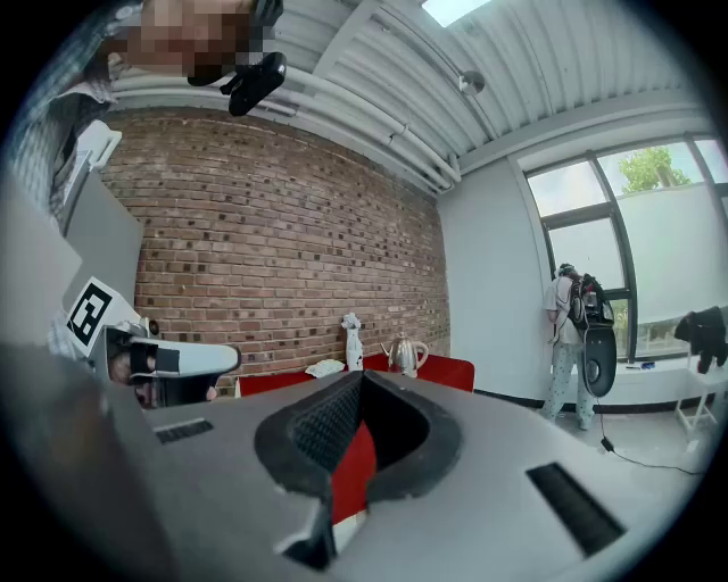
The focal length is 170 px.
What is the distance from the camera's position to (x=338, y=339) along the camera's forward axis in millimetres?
1099

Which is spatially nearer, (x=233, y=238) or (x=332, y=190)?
(x=233, y=238)

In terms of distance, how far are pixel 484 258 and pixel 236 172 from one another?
2314mm

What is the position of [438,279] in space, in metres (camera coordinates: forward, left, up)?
(1.891, -0.870, 0.104)

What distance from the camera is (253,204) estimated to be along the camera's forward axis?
0.852 metres

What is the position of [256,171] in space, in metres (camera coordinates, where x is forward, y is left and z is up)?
(0.861, 0.673, 0.740)

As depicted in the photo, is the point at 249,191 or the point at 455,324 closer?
the point at 249,191

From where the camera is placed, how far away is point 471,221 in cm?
176.2

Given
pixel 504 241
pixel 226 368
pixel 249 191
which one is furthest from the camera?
pixel 504 241

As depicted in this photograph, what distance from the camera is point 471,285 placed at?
69.88 inches

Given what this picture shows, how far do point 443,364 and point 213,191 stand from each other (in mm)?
1707

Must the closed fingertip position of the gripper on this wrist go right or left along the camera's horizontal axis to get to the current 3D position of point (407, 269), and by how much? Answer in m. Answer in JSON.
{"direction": "right", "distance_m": 0.425}

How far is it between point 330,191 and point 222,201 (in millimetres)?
727

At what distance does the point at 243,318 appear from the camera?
790 millimetres

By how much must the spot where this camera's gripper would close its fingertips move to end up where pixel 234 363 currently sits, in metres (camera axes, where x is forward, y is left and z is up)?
(0.029, 0.116, -0.019)

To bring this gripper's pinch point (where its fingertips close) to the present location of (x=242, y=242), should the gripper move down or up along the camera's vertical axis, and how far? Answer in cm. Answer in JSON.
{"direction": "up", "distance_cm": 30.1}

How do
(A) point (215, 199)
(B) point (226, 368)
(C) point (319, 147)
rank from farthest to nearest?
(C) point (319, 147) > (A) point (215, 199) > (B) point (226, 368)

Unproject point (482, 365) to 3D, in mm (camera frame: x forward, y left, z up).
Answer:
(1593, -1329, -861)

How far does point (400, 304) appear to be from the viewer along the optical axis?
4.840 feet

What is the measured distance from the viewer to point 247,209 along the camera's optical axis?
2.732 feet

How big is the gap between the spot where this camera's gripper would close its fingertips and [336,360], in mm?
968

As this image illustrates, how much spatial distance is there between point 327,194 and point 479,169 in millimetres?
1904

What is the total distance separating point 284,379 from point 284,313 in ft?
1.180

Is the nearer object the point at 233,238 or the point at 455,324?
the point at 233,238

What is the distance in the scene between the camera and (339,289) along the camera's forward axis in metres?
1.141

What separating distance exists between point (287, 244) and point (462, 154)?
2.303 metres

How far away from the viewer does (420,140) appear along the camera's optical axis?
1.194 m
